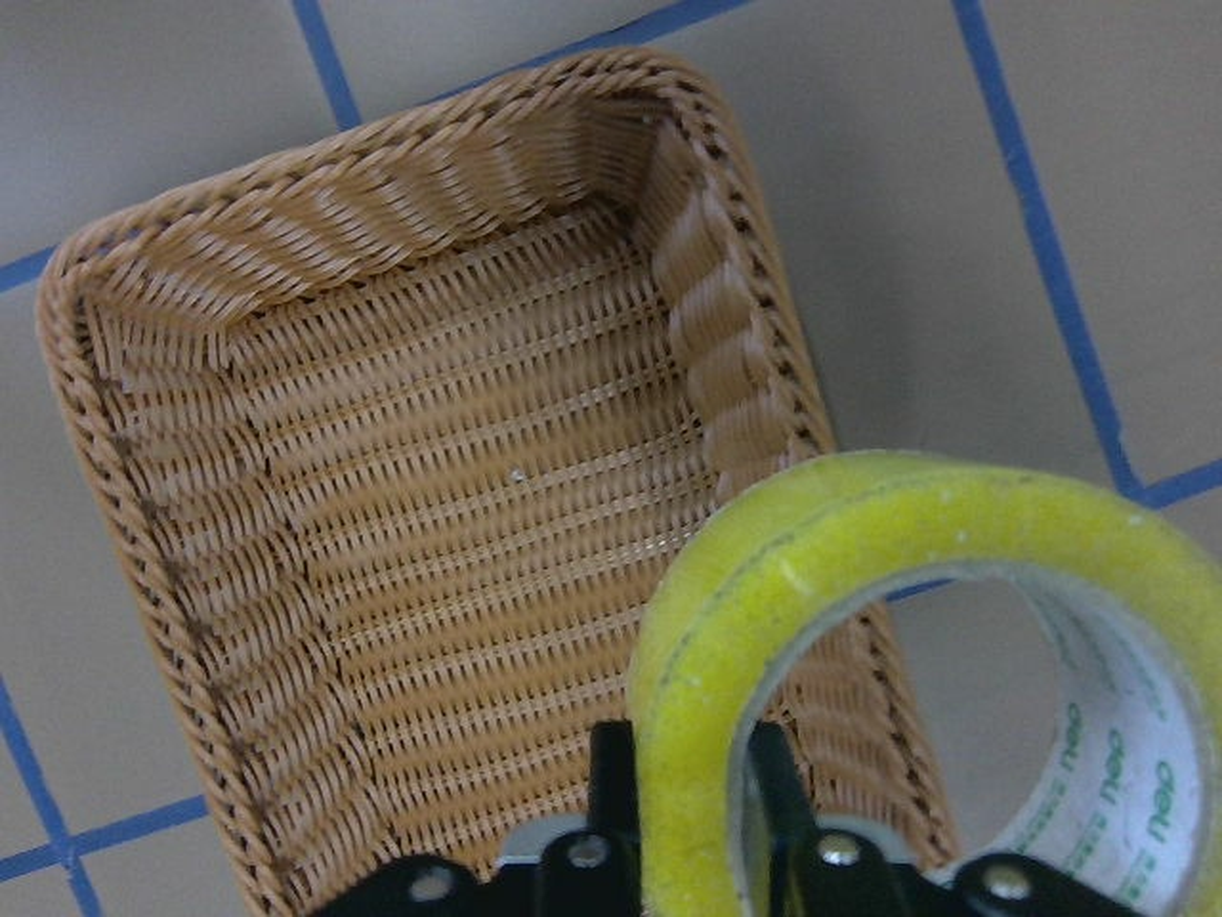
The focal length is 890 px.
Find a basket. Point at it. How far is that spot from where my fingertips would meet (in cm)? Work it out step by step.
Where the fingertips would meet: pixel (684, 779), depth: about 16.0 cm
Basket: pixel (115, 478), depth: about 28.9 cm
Ahead = object depth - fingertip depth = 28.9 - 16.0 = 12.9 cm
Right of the fingertips: about -17.6 cm
Down from the fingertips: about -5.2 cm
Total distance = sqrt(ahead^2 + right^2 + down^2) = sqrt(12.9^2 + (-17.6)^2 + (-5.2)^2) = 22.4 cm
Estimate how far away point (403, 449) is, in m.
0.350
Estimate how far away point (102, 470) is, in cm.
28.9
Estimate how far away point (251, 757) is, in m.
0.304
